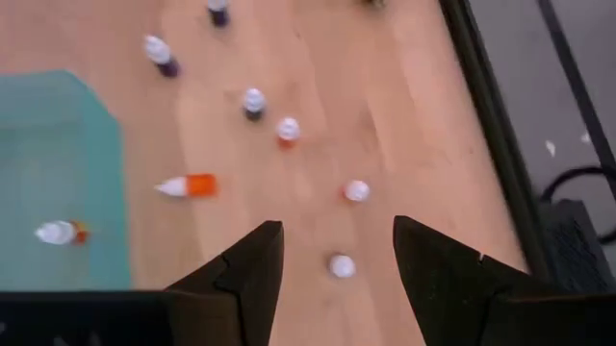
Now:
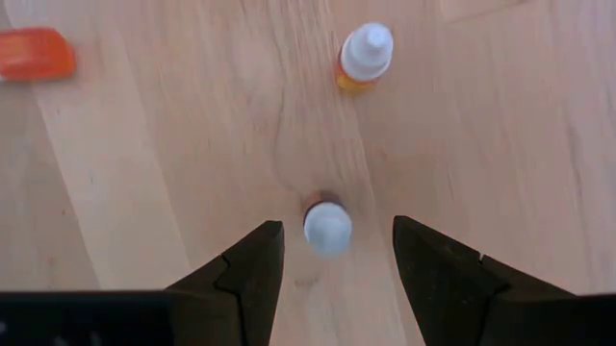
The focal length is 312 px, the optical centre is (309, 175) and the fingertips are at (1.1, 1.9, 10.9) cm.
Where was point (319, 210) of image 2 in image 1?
[336, 259]
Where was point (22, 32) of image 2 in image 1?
[200, 175]
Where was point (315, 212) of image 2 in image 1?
[334, 260]
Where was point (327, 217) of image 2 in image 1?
[341, 262]
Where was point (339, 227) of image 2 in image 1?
[347, 264]
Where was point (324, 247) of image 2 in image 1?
[341, 274]
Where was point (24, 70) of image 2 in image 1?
[195, 192]
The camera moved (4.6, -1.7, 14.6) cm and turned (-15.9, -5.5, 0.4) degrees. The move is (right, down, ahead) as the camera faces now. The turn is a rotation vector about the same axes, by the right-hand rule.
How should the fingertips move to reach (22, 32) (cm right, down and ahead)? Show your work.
Same point in image 1: (200, 175)
Lens distortion: small
With the camera's turn undone = (200, 175) rotated by (15.9, 5.5, -0.4) degrees = (229, 88)
Parallax in x = 229 - 22 = 207 px
Pixels from centre = 229 - 309 = -80 px
Depth = (focal length * move right - pixels from centre * move ahead) / parallax = (312 * 4.6 - (-80) * 14.6) / 207 = (1435.2 - (-1168)) / 207 = 2603.2 / 207 = 12.6 cm
Right of the camera ~ -11.7 cm
Down from the camera ~ -5.9 cm
Offset = (right, down, depth) - fingertips = (-11.7, -5.9, 12.6) - (1.1, 1.9, 10.9) = (-12.8, -7.8, 1.7) cm
Would closing now pinch that exact spot? no
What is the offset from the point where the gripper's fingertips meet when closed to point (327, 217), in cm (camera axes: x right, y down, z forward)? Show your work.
Same point in image 1: (341, 262)
Lens distortion: small
With the camera's turn undone = (341, 262) rotated by (15.9, 5.5, -0.4) degrees = (370, 173)
Parallax in y = 173 - 217 = -44 px
Pixels from centre = 173 - 175 = -2 px
Depth = (focal length * move down - pixels from centre * move ahead) / parallax = (312 * (-1.7) - (-2) * 14.6) / (-44) = (-530.4 - (-29.2)) / (-44) = -501.2 / (-44) = 11.4 cm
Right of the camera = (x - centre x) * depth / focal length = (327 - 309) * 11.4 / 312 = 0.7 cm
Down from the camera = (y - centre y) * depth / focal length = (217 - 175) * 11.4 / 312 = 1.5 cm
Offset = (right, down, depth) - fingertips = (0.7, 1.5, 11.4) - (1.1, 1.9, 10.9) = (-0.4, -0.4, 0.5) cm
Would closing now pinch that exact spot? maybe
